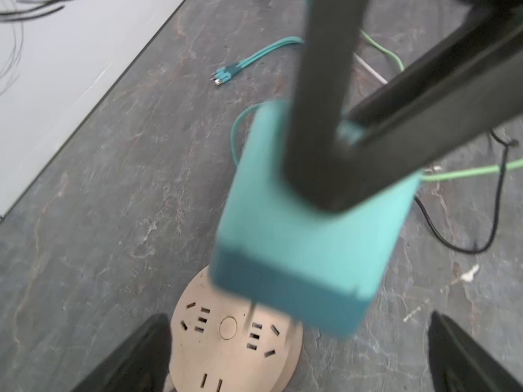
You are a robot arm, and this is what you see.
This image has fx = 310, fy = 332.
Query: Measuring distance in pixels from the image's bottom edge, which of the round pink socket at pixel (224, 369) or the plug at pixel (305, 234) is closer?
A. the plug
B. the round pink socket
Result: B. the round pink socket
Query: Splitting the image with a vertical line between the plug at pixel (305, 234) and the round pink socket at pixel (224, 369), is the plug at pixel (305, 234) in the right or left part?
A. left
B. right
Result: B. right
Query: Suppose both were swapped for identical balls at the same spots. Which ball would appear tinier, the plug at pixel (305, 234) or the round pink socket at pixel (224, 369)?
A. the plug
B. the round pink socket
Result: B. the round pink socket
Query: If you cropped inward from the right edge of this photo, which would be cut off first, the round pink socket at pixel (224, 369) or the plug at pixel (305, 234)?
A. the plug
B. the round pink socket
Result: A. the plug
Query: Suppose the wrist-camera picture is spun 180 degrees. Of the round pink socket at pixel (224, 369) or the plug at pixel (305, 234), which ends up closer to the image's bottom?
A. the plug
B. the round pink socket
Result: A. the plug
Query: After exchanging the positions of the plug at pixel (305, 234) and the round pink socket at pixel (224, 369), would the camera see the round pink socket at pixel (224, 369) as the more distant of the two?
A. yes
B. no
Result: B. no
